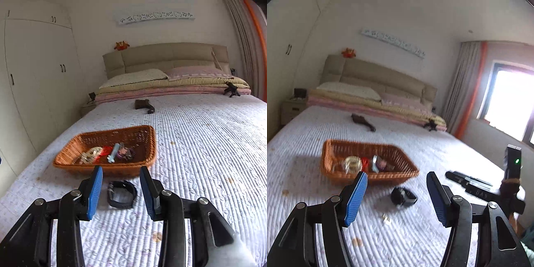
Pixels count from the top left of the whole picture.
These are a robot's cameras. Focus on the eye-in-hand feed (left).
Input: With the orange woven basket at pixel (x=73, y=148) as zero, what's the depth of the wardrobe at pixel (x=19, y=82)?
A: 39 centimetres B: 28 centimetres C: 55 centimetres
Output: A
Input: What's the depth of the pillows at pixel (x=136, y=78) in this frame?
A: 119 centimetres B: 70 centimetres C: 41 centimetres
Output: A
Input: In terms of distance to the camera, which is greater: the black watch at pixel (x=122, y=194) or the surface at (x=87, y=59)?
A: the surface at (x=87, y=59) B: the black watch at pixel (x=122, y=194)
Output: A
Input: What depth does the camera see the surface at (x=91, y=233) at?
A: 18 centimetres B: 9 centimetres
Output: A
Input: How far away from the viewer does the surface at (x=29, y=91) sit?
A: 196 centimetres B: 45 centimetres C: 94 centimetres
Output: C
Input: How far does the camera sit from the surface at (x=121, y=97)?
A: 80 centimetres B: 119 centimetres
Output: B
